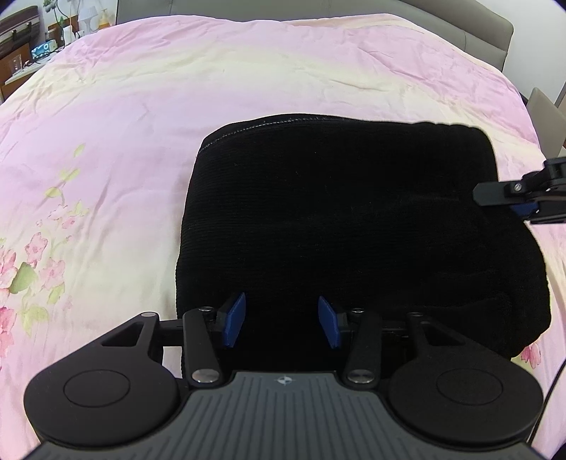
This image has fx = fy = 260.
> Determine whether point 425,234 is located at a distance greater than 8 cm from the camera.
Yes.
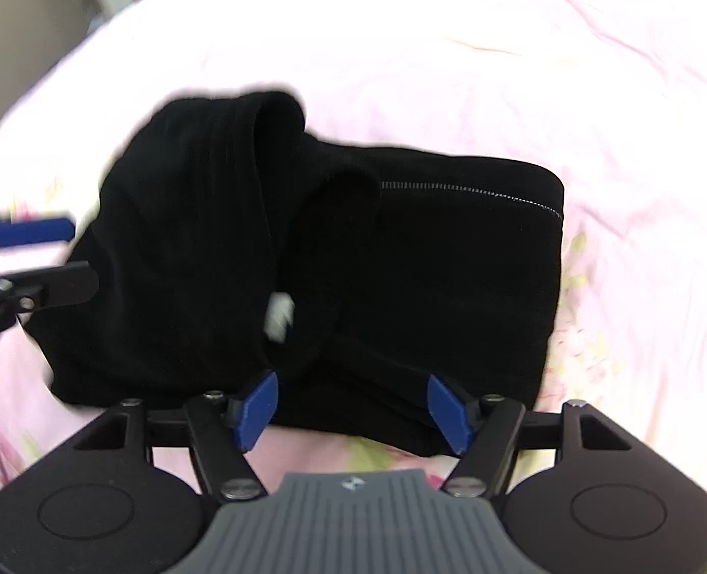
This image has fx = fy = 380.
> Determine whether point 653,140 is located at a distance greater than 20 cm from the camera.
Yes.
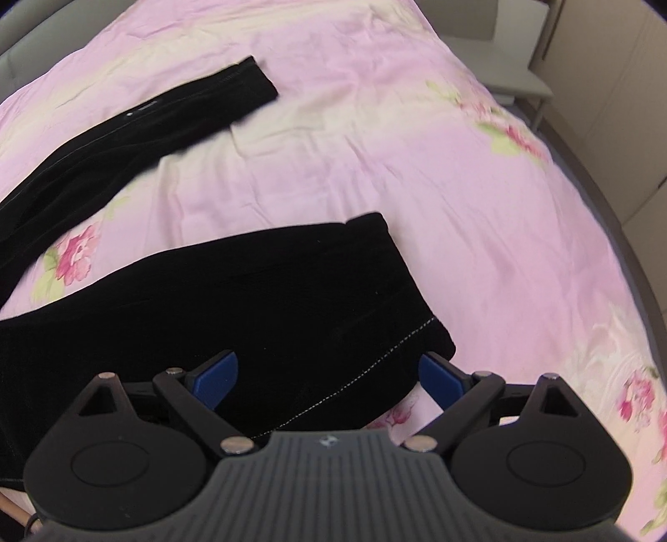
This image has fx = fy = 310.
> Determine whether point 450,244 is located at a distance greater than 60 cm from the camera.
No.
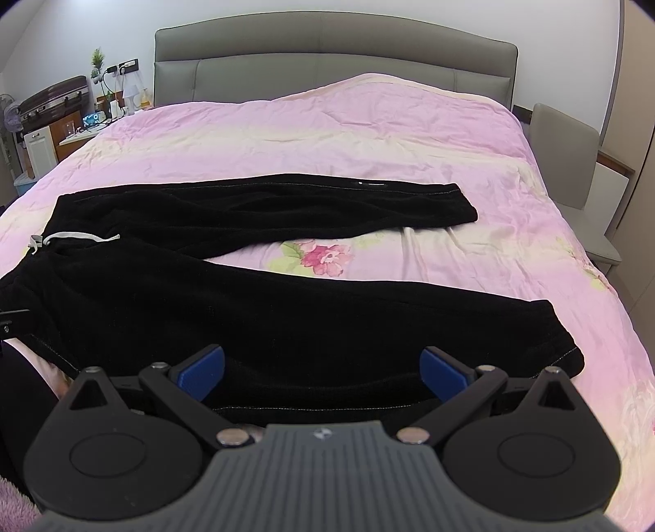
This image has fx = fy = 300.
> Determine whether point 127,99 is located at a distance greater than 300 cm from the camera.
No.
